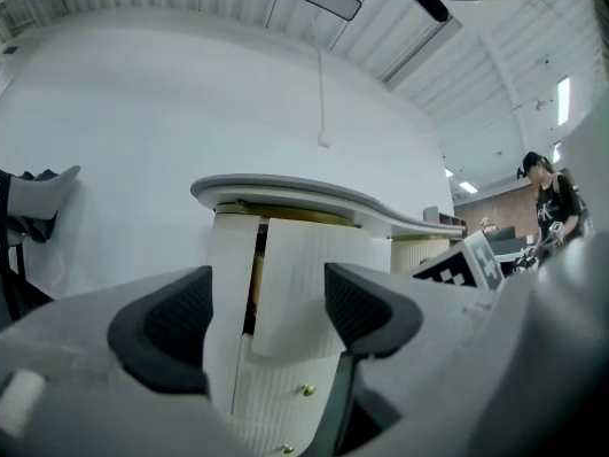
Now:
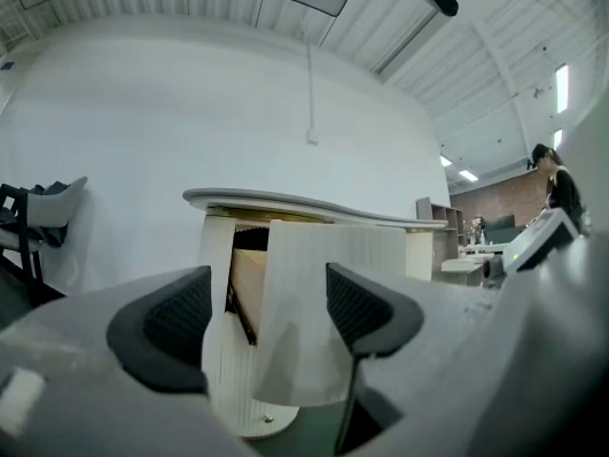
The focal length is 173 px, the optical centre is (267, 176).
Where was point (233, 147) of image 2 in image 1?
[241, 144]
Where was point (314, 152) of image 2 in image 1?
[325, 154]
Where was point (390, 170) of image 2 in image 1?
[398, 177]
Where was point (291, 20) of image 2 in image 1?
[303, 22]
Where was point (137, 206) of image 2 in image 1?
[132, 201]
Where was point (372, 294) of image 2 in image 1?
on the gripper
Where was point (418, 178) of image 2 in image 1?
[424, 187]
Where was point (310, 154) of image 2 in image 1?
[321, 156]
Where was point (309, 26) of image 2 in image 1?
[320, 30]
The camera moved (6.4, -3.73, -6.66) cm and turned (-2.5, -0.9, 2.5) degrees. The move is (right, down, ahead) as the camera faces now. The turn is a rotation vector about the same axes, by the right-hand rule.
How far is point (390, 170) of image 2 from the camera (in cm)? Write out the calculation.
Match in image 1: (398, 177)
Lens distortion: too large to triangulate
Depth ≈ 125.6 cm
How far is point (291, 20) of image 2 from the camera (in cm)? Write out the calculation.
Match in image 1: (303, 22)
Lens distortion: too large to triangulate
Depth ≈ 130.2 cm
